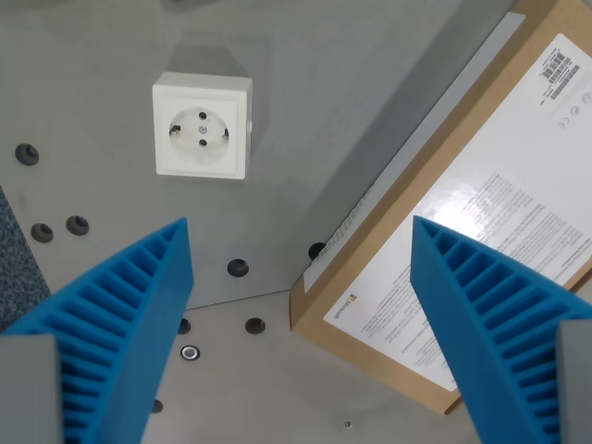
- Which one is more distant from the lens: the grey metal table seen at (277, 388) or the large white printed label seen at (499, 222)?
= grey metal table
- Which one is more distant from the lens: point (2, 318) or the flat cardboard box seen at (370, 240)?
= point (2, 318)
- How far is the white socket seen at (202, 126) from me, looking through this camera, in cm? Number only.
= 38.9
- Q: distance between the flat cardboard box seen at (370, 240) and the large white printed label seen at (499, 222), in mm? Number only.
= 90
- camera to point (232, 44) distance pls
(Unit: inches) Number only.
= 15.6
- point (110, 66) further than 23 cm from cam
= Yes
